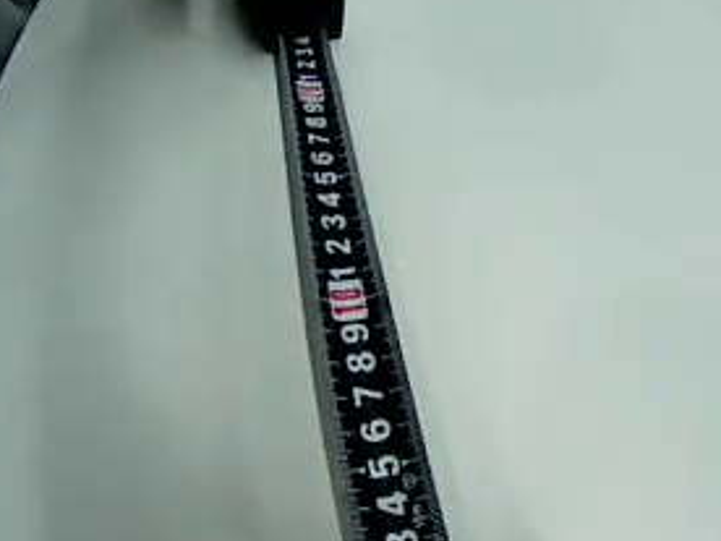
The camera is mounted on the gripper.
Seen from the camera, which is farther off, point (79, 184) or point (654, 359)?
point (79, 184)
Which one is more in the foreground, point (194, 82) or point (309, 186)?
point (309, 186)
Find out if point (638, 16) is farther than 20 cm from the camera
yes
